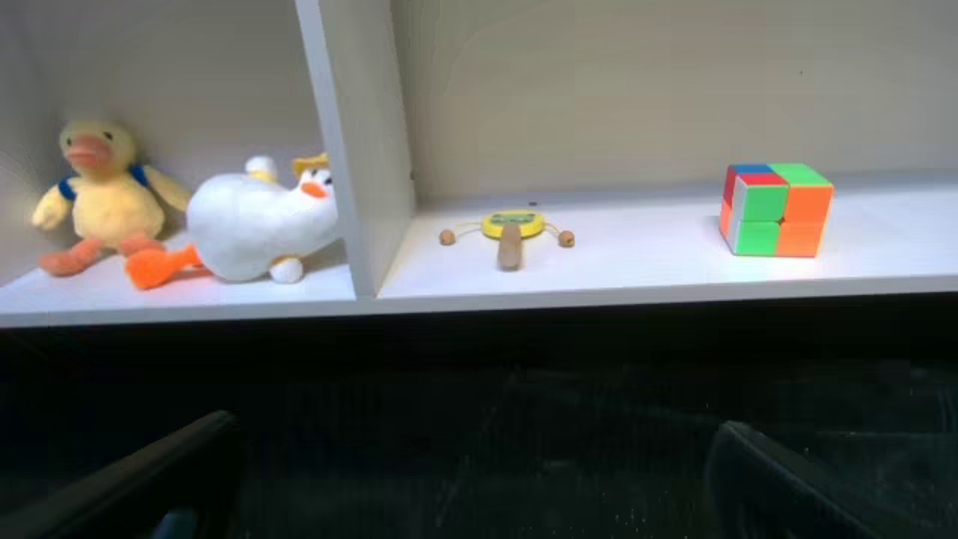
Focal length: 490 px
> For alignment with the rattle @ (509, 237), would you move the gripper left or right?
I'd say right.
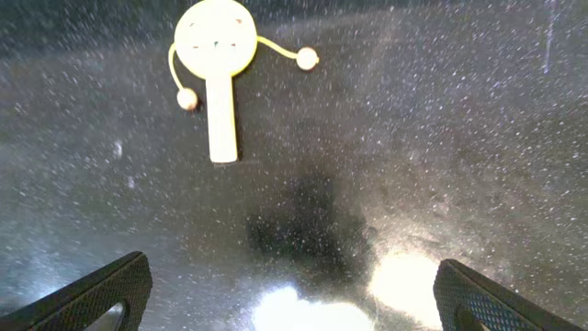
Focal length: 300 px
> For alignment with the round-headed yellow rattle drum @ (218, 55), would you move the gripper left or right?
I'd say left.
